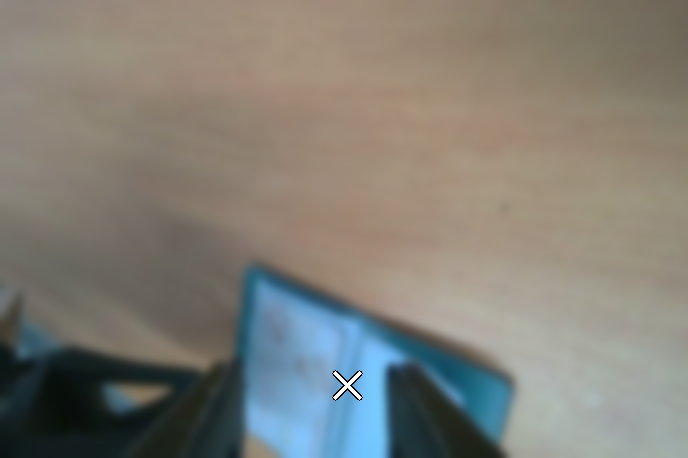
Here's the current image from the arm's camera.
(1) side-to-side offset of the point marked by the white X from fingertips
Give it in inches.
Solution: right 0.6
